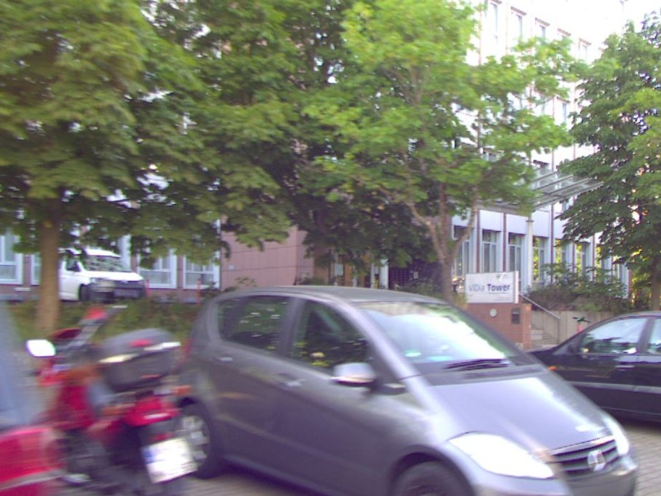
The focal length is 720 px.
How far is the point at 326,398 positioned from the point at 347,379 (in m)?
0.33

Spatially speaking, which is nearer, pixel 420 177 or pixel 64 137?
pixel 64 137

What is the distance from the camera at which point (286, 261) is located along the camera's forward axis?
84.5 ft

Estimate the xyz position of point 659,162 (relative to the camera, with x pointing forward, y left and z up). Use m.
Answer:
(24.67, -11.31, 2.80)

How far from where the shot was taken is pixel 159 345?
3858mm

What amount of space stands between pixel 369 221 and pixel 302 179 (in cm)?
182

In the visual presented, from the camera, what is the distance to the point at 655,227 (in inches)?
977

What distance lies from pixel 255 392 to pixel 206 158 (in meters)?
7.76

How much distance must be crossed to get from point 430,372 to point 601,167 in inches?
919

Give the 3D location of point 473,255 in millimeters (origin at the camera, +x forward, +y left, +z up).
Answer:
(31437, -6256, -352)

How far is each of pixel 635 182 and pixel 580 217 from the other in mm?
2182

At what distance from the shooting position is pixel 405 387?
4364 millimetres

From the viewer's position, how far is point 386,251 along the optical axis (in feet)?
60.4

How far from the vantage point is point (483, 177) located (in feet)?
45.5

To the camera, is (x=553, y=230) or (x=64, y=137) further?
(x=553, y=230)

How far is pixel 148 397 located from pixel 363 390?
138cm

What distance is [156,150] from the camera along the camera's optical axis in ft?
37.9

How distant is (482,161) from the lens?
11.8m

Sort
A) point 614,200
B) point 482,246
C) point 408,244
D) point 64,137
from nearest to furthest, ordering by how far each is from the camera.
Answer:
point 64,137 → point 408,244 → point 614,200 → point 482,246

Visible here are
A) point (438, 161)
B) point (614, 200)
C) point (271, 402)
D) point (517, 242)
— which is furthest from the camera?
point (517, 242)

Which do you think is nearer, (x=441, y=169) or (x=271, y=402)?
(x=271, y=402)

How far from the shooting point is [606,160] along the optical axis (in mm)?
26216

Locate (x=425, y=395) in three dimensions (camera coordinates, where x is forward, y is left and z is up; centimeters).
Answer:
(425, -57, -85)
